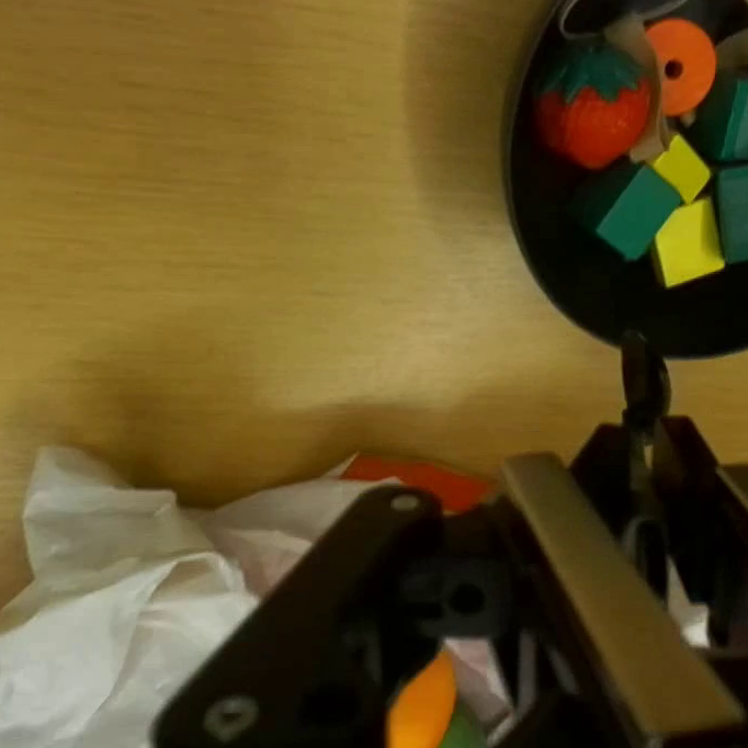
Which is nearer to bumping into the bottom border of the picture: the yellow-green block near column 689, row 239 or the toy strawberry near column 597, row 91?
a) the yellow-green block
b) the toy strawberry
a) the yellow-green block

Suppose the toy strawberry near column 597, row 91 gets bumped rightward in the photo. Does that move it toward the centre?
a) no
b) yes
a) no

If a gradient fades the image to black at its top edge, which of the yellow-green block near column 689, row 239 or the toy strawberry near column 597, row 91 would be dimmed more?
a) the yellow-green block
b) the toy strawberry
b) the toy strawberry

